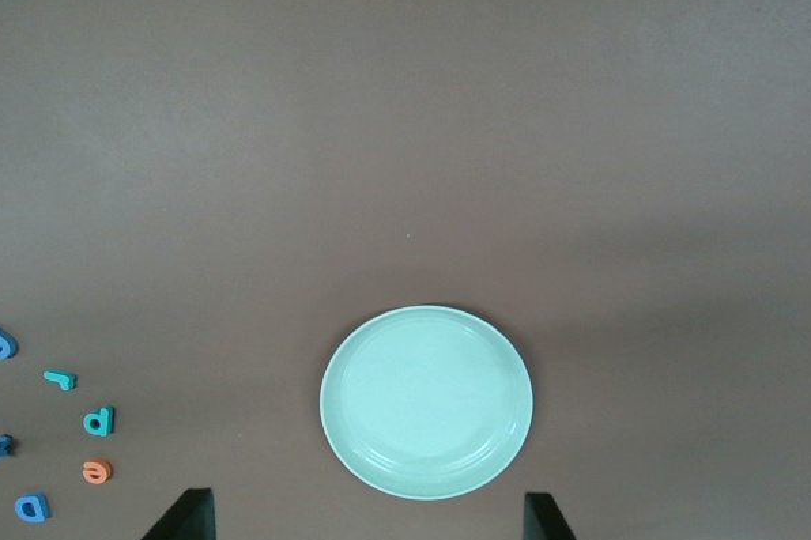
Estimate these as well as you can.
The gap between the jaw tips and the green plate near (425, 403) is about thirty-five centimetres.
